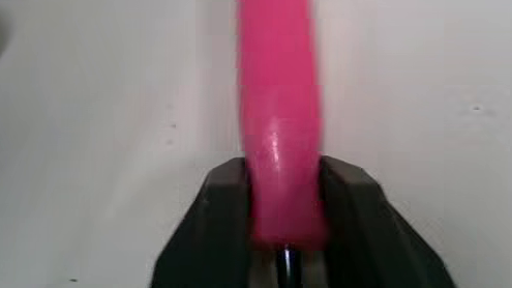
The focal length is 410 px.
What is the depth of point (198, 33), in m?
0.119
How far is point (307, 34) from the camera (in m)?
0.106
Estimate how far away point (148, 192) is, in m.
0.099
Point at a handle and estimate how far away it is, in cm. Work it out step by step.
Position in the image: (276, 93)
Endpoints: (239, 92), (321, 89)
Apparent span = sqrt((321 - 239)^2 + (92 - 89)^2) = 82 px
Actual span ≈ 2.0 cm
Distance = focal length * actual span / apparent span = 410 * 2.0 / 82 = 10.0 cm
